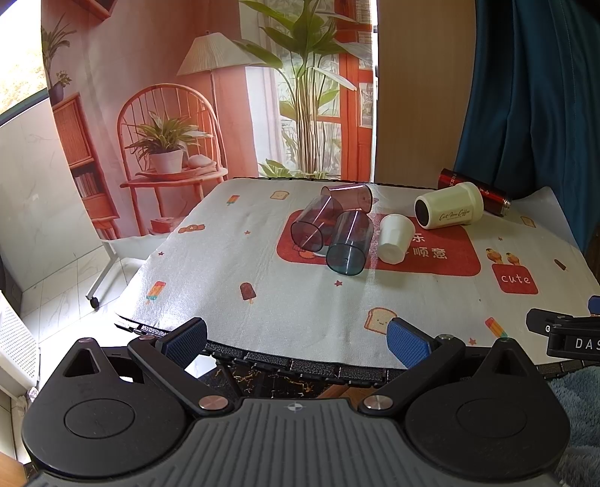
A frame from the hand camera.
Tell me the distance from the camera to pixel (139, 162). -> Approx. 86.8 cm
what is distance of pixel (227, 231) to the camera -> Approx. 54.7 cm
Report the depth value at pixel (260, 359). -> Approx. 32.9 cm
